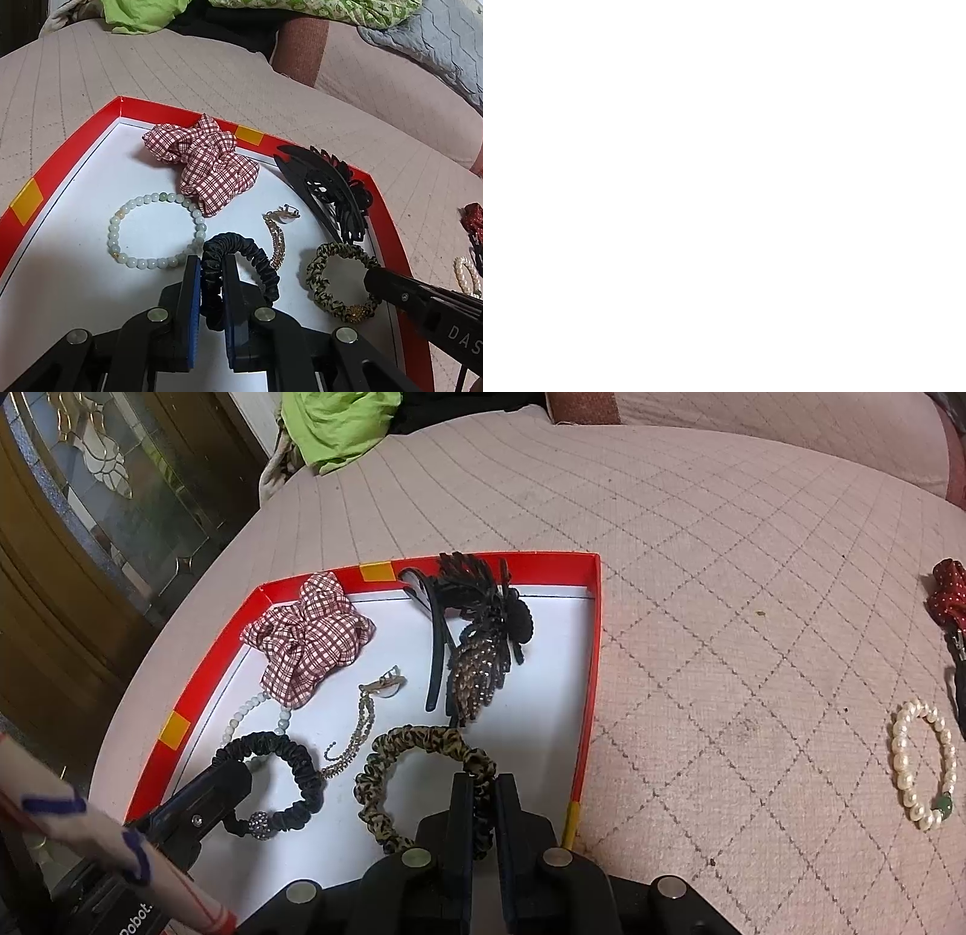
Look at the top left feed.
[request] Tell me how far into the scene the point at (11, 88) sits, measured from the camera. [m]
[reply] 0.226 metres.
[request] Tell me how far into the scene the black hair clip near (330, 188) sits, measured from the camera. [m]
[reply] 0.205 metres.
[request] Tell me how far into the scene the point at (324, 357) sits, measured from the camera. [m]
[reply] 0.065 metres.
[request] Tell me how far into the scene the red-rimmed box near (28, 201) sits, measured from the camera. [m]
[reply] 0.115 metres.
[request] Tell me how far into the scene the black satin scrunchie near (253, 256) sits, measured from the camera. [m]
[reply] 0.139 metres.
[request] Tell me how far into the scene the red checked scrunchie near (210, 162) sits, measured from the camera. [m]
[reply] 0.167 metres.
